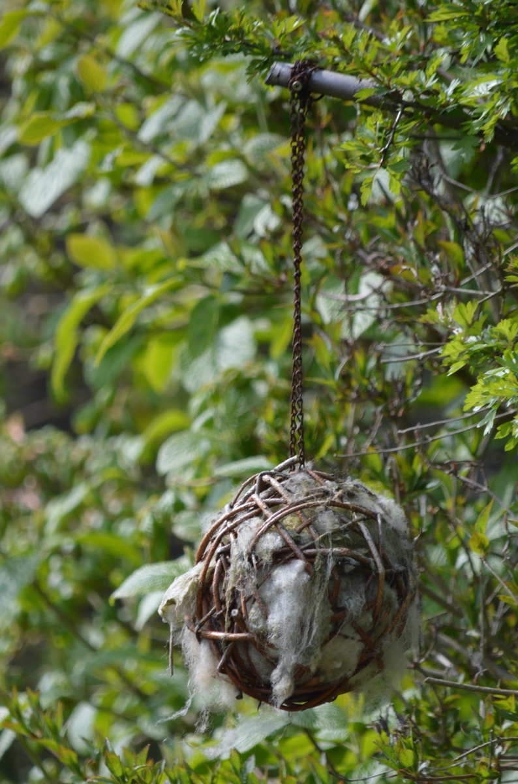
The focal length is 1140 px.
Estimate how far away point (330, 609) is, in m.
0.51
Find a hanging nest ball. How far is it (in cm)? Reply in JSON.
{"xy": [298, 592], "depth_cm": 50.9}
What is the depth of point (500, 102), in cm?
53.4
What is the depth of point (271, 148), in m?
0.81
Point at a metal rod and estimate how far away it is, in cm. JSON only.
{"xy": [324, 82], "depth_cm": 57.4}
